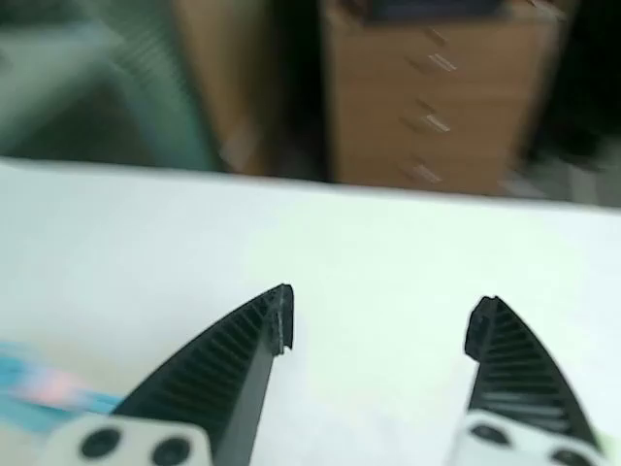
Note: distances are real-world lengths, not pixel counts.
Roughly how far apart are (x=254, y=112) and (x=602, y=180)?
1056 millimetres

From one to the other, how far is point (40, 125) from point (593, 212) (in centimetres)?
76.3

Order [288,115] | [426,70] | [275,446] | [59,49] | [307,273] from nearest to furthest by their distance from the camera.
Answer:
[275,446], [307,273], [59,49], [426,70], [288,115]

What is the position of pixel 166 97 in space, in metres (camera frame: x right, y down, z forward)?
(-0.319, -0.282, 0.911)

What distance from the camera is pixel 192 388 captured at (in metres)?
0.087

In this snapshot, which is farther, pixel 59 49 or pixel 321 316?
pixel 59 49

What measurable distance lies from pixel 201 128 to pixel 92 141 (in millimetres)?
289

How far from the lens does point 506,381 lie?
0.302 feet

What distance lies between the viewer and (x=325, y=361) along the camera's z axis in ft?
1.127

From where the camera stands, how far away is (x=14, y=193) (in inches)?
21.72

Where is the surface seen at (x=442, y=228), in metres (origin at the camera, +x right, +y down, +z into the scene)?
(0.117, -0.005, 0.417)

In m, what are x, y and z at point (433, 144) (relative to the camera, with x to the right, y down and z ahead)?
(0.286, -0.225, 1.107)

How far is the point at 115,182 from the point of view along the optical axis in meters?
0.540

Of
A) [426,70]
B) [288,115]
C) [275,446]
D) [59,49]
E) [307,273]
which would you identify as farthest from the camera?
[288,115]

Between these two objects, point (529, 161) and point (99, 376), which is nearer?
point (99, 376)

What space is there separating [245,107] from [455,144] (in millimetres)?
552

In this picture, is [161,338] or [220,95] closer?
[161,338]

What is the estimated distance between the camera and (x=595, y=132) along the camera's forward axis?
4.801ft

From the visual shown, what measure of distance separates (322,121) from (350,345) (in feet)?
4.683

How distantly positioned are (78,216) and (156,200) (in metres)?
0.092

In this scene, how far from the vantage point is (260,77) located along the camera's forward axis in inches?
47.66

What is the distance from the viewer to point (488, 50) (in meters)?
0.892

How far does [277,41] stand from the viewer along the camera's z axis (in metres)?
1.261
